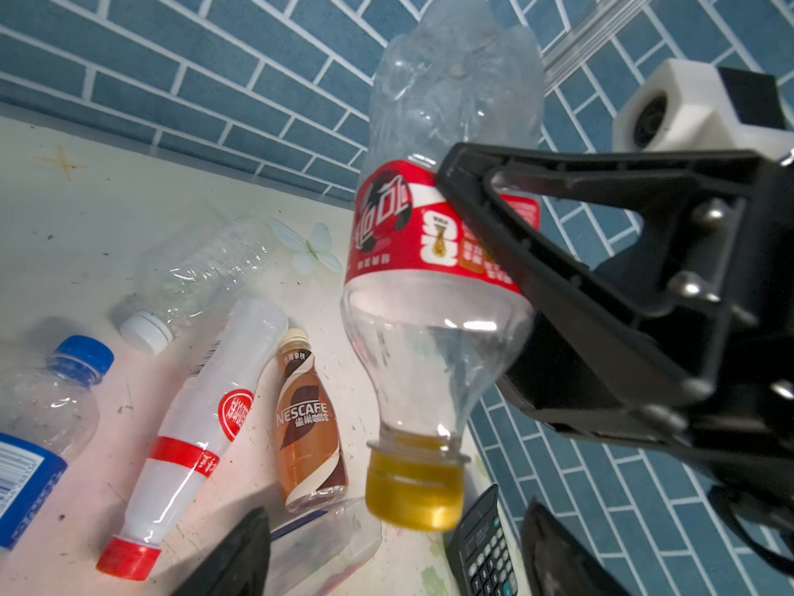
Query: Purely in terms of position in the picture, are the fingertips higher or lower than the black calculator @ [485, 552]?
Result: Higher
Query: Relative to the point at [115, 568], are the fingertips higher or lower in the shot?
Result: Higher
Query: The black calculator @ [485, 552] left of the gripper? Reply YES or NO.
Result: NO
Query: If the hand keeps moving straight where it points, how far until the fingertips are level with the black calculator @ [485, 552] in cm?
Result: 20.9 centimeters
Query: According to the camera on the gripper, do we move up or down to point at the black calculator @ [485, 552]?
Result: Down
